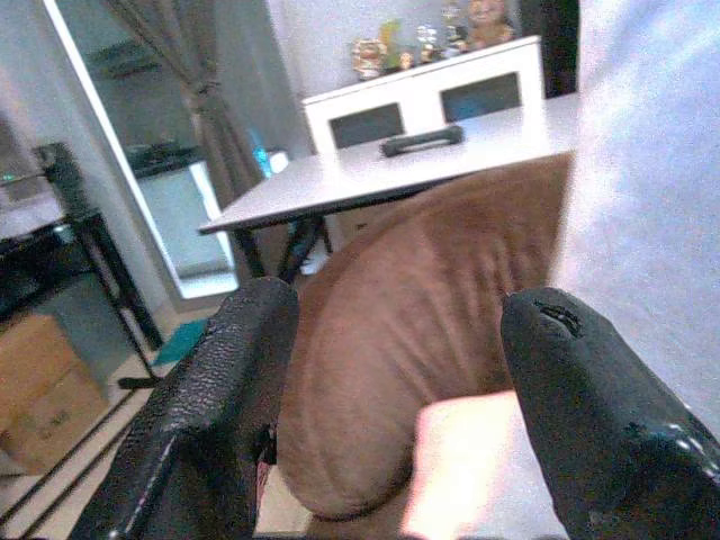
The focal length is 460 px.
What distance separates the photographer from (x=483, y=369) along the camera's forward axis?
0.696 m

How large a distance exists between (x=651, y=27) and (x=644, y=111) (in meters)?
0.037

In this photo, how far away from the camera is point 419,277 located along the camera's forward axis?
26.98 inches

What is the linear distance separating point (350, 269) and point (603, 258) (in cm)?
46.8

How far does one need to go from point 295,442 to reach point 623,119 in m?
0.512

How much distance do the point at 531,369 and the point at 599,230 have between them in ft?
0.576

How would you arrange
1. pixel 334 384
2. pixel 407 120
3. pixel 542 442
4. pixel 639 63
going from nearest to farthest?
1. pixel 542 442
2. pixel 639 63
3. pixel 334 384
4. pixel 407 120

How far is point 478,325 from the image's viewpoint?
2.253 ft

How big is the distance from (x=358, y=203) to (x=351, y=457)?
455 mm

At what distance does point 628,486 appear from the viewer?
0.200 ft

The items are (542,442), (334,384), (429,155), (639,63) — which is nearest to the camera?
(542,442)

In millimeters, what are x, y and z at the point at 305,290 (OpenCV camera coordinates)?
(-93, 30, 690)

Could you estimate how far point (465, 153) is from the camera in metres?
0.948

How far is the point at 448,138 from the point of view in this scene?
1.061 metres

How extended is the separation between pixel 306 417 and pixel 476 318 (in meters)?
0.288

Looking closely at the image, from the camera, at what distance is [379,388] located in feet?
2.065

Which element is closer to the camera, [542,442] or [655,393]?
[655,393]

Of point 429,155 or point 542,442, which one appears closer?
point 542,442

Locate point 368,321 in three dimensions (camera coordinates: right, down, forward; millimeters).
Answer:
(2, 71, 644)

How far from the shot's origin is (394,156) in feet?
3.597

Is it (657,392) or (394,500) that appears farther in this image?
(394,500)

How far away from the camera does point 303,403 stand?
58.4 centimetres

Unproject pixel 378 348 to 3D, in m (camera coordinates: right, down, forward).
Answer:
(0.016, 0.109, 0.640)
